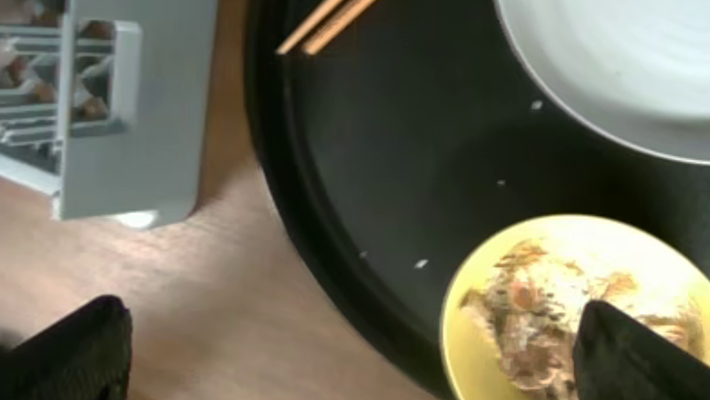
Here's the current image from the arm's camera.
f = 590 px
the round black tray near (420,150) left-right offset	0.037 metres right.
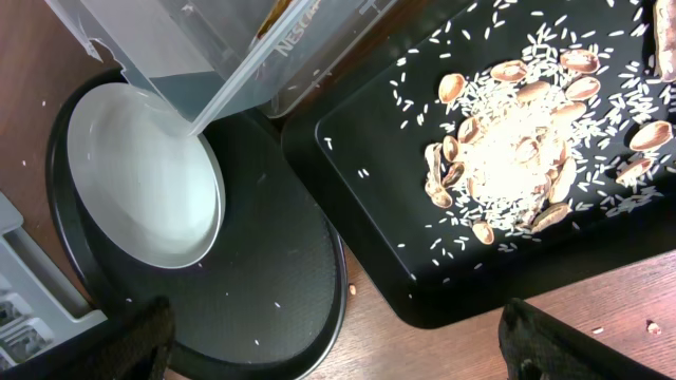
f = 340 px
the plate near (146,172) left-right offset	0.195 metres left.
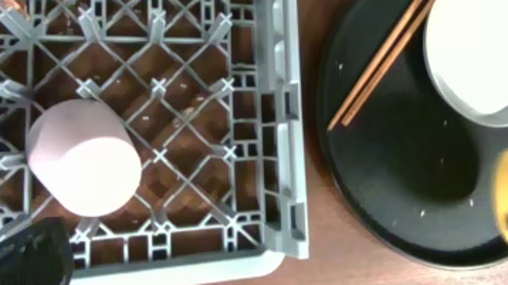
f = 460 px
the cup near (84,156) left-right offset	0.143 metres left.
